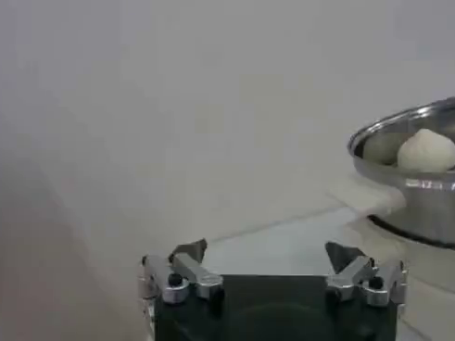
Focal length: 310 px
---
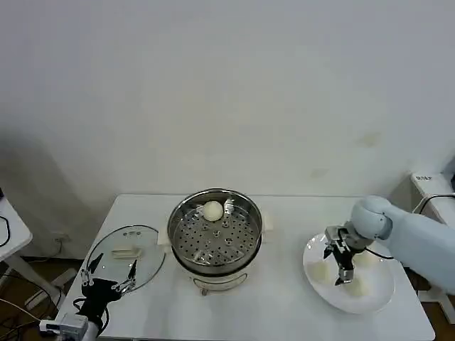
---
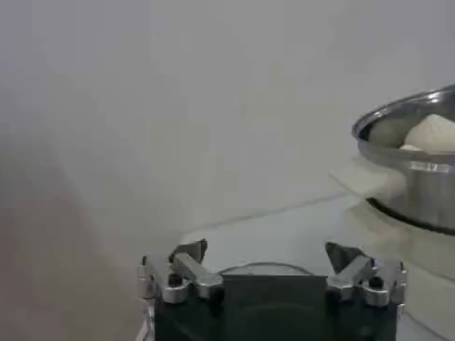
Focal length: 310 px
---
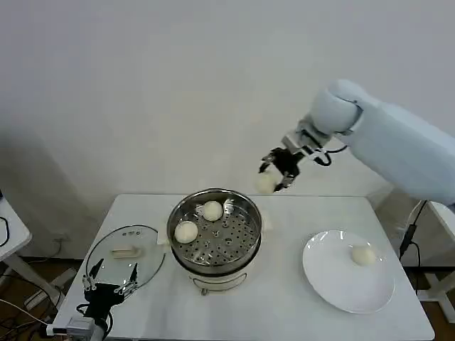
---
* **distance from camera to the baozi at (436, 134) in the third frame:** 0.368 m.
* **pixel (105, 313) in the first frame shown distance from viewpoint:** 0.824 m.
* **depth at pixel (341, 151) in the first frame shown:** 0.642 m.
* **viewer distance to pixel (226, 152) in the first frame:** 0.658 m.
